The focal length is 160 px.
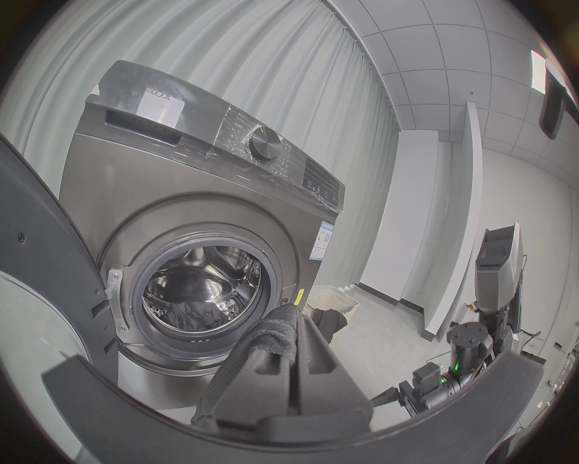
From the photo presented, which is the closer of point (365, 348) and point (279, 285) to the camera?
point (279, 285)

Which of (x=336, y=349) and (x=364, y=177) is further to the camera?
(x=364, y=177)

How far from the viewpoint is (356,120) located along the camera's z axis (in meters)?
1.309

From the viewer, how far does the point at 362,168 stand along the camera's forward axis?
5.122ft

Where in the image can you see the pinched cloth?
[274, 333]

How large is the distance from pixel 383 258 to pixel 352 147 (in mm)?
1769

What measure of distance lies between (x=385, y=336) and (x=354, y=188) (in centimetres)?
147.7

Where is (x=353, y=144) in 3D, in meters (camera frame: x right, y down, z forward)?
(0.617, -0.848, 1.343)

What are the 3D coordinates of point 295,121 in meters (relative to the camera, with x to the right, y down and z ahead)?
(0.037, -0.719, 0.899)

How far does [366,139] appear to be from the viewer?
1.499m

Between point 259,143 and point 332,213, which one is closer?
point 259,143

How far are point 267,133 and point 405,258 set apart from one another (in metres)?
2.602

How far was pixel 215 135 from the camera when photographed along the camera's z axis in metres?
0.199

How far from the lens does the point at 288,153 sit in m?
0.298

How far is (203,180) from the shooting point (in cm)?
21.5

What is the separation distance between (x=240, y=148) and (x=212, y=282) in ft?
1.844

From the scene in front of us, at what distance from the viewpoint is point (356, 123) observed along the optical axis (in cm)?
130.8

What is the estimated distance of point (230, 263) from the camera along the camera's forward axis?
24.46 inches
